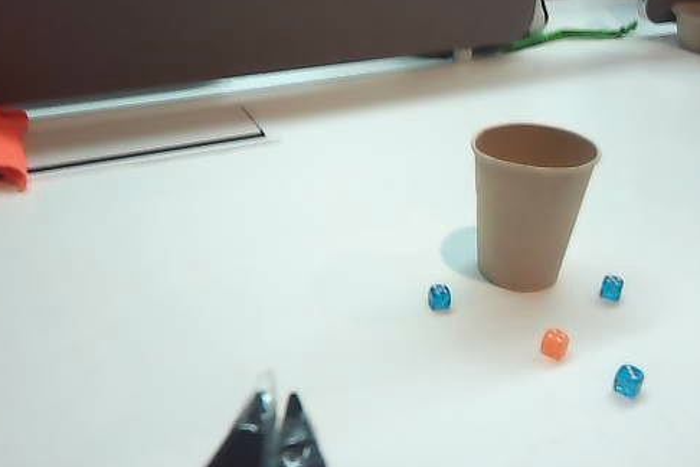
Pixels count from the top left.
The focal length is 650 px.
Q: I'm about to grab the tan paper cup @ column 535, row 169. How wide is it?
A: The physical width of the tan paper cup @ column 535, row 169 comes out to 6.0 centimeters.
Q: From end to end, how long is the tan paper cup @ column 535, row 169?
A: Measured along its longest side, the tan paper cup @ column 535, row 169 is about 10.9 centimeters.
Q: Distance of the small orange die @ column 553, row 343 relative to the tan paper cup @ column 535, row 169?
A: The small orange die @ column 553, row 343 lies at a distance from the tan paper cup @ column 535, row 169 of about 9.7 centimeters.
